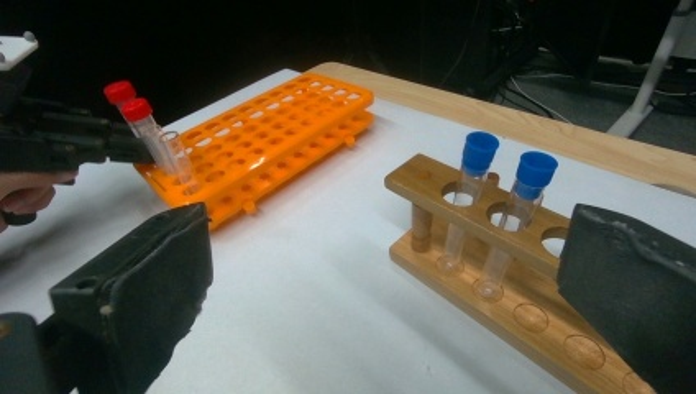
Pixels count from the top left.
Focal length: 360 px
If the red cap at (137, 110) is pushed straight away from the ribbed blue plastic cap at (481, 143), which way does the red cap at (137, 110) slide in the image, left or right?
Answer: Left.
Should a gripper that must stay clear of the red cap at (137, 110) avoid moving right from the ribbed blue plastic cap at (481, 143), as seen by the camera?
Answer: No.
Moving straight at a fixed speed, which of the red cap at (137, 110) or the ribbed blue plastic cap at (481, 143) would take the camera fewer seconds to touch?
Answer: The ribbed blue plastic cap.
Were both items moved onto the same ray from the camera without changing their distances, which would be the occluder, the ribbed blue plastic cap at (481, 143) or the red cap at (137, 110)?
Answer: The ribbed blue plastic cap.
